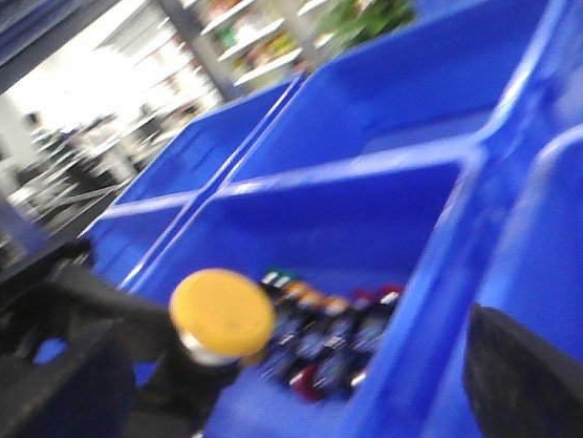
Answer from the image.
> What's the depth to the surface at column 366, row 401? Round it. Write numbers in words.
Twenty-nine centimetres.
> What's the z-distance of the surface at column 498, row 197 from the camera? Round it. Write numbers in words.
Forty centimetres.
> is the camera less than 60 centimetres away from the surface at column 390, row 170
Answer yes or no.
Yes.
